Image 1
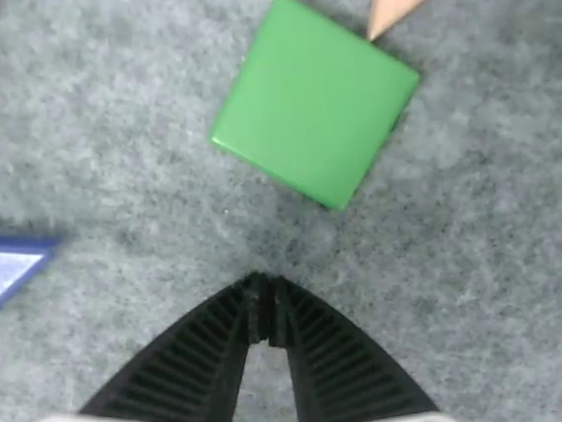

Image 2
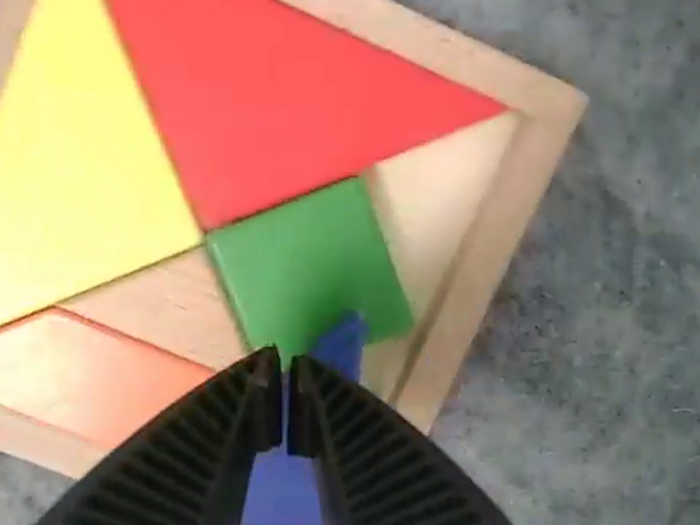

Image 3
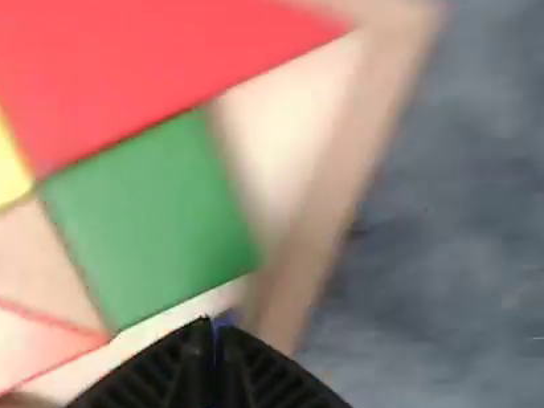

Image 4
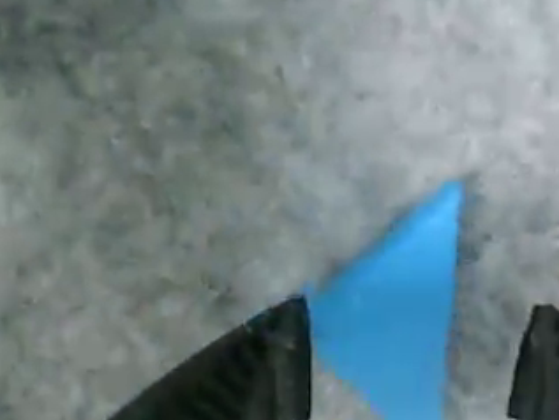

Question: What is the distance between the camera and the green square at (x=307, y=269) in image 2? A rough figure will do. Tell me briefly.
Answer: The camera is separated from the green square at (x=307, y=269) in image 2 by 14 cm.

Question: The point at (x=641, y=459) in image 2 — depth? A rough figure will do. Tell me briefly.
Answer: The distance between the lens and the point at (x=641, y=459) in image 2 is 16 cm.

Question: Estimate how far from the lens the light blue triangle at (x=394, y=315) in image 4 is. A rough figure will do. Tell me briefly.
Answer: The light blue triangle at (x=394, y=315) in image 4 appears at a camera distance of 14 cm.

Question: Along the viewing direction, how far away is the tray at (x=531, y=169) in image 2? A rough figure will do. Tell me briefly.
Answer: The tray at (x=531, y=169) in image 2 lies at roughly 14 cm from the camera.

